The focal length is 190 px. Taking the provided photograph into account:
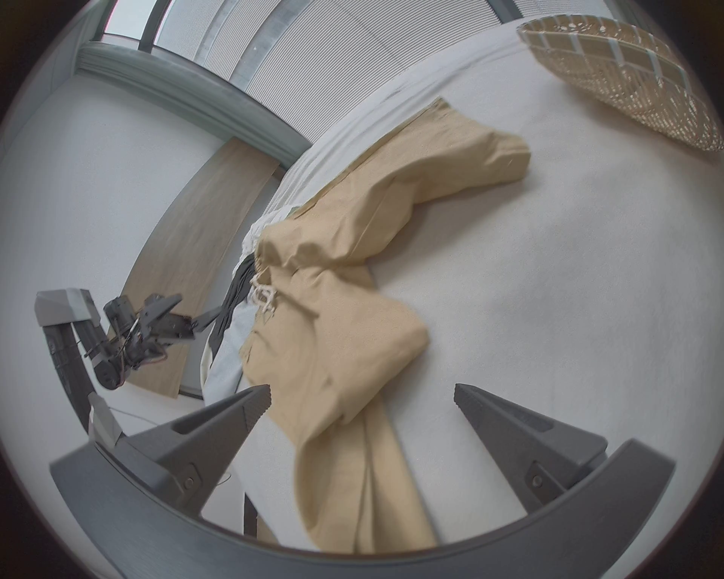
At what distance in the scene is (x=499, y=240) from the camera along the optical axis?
10.9 centimetres

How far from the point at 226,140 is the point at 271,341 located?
59.44 inches

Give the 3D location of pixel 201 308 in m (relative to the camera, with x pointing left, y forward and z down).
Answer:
(0.744, 0.754, 0.087)

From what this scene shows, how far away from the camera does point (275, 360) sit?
255 millimetres

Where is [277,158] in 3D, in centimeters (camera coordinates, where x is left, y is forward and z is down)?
(58.2, 113.4, -90.4)

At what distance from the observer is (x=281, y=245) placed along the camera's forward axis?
0.792 feet

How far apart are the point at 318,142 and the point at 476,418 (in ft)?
3.875

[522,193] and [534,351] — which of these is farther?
[522,193]

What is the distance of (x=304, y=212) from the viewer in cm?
41.2

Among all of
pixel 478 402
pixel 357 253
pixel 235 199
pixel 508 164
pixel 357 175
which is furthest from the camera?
pixel 235 199

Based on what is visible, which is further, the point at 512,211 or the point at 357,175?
the point at 357,175

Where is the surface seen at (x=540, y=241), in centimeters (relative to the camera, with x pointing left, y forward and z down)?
(-10.5, 8.8, -2.9)

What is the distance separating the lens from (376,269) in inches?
7.25

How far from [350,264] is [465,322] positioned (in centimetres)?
10.7

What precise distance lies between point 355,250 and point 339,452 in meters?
0.160

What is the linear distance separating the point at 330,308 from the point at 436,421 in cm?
9.7

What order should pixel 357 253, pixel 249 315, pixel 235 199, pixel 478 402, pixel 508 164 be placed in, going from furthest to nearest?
pixel 235 199 → pixel 249 315 → pixel 357 253 → pixel 508 164 → pixel 478 402

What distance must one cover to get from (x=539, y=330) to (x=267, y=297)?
0.369 m

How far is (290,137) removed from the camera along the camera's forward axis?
99.9 centimetres

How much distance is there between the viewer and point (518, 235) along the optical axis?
10.0 cm

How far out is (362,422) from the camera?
0.405 ft

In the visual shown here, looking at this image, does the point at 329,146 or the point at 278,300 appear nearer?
the point at 278,300

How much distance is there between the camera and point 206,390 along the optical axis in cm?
36.1
